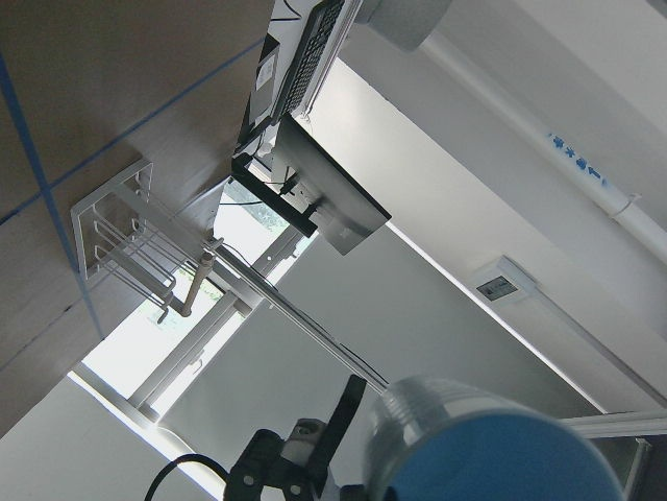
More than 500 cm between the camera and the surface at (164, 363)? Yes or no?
No.

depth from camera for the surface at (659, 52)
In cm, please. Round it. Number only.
214

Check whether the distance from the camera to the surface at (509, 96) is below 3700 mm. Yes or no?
Yes.

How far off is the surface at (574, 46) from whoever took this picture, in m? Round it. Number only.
2.33

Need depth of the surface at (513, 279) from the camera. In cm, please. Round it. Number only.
257

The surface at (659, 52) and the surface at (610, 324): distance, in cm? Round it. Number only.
131

